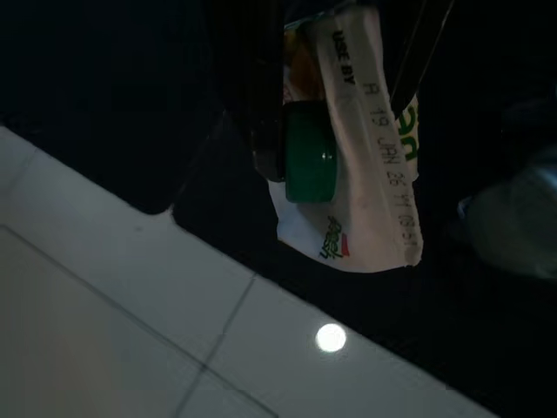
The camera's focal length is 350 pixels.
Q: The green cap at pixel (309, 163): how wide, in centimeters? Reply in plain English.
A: A grasp on the green cap at pixel (309, 163) requires a jaw opening of about 1.2 centimeters.
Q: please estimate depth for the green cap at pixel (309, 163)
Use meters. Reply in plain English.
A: The depth of the green cap at pixel (309, 163) is 0.080 meters.
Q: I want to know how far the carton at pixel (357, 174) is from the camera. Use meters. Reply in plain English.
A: The carton at pixel (357, 174) lies at roughly 0.075 meters from the camera.
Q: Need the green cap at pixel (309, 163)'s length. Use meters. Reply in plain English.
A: The real-world length of the green cap at pixel (309, 163) comes to approximately 0.024 meters.
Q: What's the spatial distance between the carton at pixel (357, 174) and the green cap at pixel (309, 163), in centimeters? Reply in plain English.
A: The Euclidean distance from the carton at pixel (357, 174) to the green cap at pixel (309, 163) measures 1.1 centimeters.
